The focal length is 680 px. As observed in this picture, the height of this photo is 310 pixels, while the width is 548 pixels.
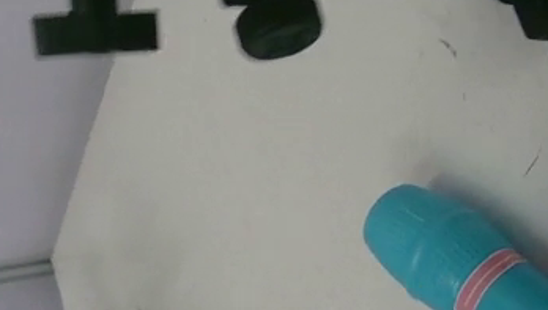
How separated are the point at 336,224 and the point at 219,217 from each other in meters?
0.15

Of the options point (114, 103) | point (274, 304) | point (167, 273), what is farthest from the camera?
point (114, 103)

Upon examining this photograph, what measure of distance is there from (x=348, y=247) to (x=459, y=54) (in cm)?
13.1

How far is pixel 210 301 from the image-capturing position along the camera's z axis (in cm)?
55.7

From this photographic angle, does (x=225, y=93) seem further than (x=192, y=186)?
No

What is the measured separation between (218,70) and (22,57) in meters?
0.27

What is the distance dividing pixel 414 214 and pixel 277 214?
17.2cm

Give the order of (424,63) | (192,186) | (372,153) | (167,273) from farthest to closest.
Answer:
(167,273), (192,186), (372,153), (424,63)

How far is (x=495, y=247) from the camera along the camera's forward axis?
0.27m

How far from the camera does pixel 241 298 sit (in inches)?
19.95

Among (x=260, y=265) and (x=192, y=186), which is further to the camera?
(x=192, y=186)

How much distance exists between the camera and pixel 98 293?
0.83m

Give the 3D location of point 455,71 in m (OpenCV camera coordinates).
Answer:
(0.081, -0.037, 0.318)

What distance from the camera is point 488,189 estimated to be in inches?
11.97

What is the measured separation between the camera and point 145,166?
65.0 cm

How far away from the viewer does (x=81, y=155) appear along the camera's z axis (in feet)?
2.78

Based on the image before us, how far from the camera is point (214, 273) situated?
0.55 meters

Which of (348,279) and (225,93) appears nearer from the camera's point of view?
(348,279)

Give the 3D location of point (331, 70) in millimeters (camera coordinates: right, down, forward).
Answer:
(32, -47, 396)

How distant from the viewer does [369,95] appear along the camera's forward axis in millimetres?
369

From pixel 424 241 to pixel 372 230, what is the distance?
0.03m

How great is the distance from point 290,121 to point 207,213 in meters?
0.15

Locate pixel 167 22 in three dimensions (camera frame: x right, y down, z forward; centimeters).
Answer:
(-8.9, -10.8, 57.9)
